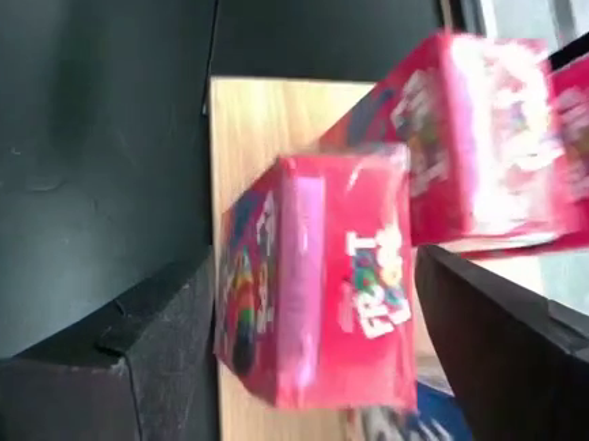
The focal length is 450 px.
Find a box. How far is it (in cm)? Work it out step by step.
Position in the image: (297, 215)
Edges: (310, 155), (316, 406)
Apparent size = √((316 − 310)² + (406 − 155)²) = 251 px
Actual size ≈ 6.1 cm
Distance = focal length × actual size / apparent size = 450 × 6.1 / 251 = 10.9 cm
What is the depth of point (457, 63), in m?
0.150
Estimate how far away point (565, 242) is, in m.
0.185
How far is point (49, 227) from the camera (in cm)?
26.0
